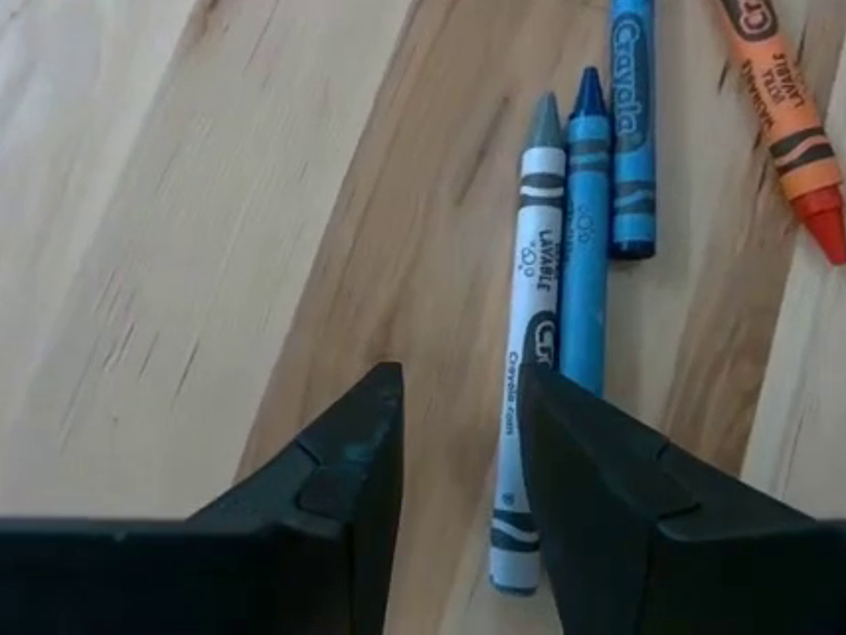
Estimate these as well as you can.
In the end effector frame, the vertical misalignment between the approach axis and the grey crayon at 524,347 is 5 mm up.
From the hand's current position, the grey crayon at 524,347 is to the right.
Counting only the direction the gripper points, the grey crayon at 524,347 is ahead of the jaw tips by 8 mm.
